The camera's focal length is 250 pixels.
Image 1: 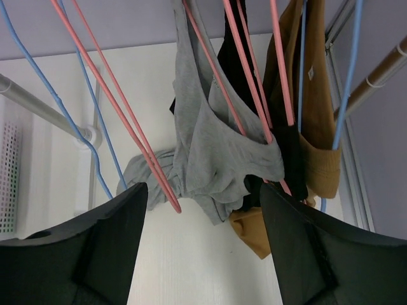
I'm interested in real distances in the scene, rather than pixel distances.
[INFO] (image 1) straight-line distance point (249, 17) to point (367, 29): 25 centimeters.
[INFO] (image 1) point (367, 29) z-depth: 51 centimeters.
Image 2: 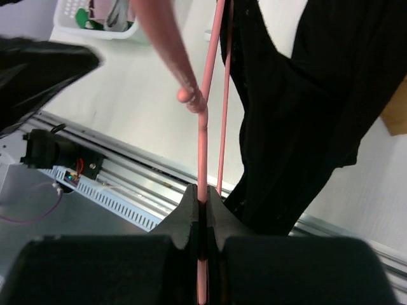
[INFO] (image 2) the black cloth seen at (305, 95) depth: 39 centimeters.
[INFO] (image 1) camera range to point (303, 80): 28 centimeters.
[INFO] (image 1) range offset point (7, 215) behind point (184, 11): 23 centimeters.
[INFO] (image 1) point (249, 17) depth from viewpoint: 58 centimeters.
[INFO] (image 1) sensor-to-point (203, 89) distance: 35 centimeters.
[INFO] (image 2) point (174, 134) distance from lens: 56 centimeters.
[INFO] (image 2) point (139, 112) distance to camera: 60 centimeters.
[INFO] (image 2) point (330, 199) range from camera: 43 centimeters.
